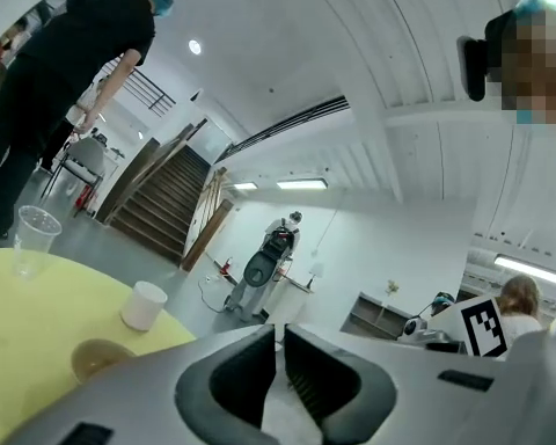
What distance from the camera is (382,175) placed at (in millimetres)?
2171

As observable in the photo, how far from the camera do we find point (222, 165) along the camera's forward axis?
4624mm

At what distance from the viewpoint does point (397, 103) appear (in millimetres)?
1304

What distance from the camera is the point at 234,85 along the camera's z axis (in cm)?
451.4

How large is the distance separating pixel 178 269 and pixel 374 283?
2535mm

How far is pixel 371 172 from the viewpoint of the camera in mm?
2253

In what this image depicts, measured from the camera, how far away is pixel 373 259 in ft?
6.35

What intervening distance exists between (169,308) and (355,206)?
2.67 m

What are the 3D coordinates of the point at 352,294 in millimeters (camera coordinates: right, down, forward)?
(867, 824, 1828)

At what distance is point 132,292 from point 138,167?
2.34 m

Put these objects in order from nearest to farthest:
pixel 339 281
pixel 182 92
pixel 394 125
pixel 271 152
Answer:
1. pixel 394 125
2. pixel 339 281
3. pixel 271 152
4. pixel 182 92

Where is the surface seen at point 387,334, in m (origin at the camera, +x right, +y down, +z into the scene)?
(1.065, 1.056, 1.330)

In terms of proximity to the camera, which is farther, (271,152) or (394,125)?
(271,152)

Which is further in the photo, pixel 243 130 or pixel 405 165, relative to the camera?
pixel 243 130

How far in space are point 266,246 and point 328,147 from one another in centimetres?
158.3

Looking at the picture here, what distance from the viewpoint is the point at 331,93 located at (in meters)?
3.33

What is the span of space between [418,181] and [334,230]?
4.352 feet

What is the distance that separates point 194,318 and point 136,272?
716mm

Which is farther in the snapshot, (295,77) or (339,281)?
(295,77)

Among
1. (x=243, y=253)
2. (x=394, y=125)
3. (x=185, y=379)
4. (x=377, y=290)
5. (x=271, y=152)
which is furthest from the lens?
(x=243, y=253)

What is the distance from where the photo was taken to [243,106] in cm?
516.0

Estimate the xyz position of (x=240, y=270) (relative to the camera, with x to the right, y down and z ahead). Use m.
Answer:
(-0.751, 0.951, 3.352)

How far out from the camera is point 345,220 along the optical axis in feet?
8.34
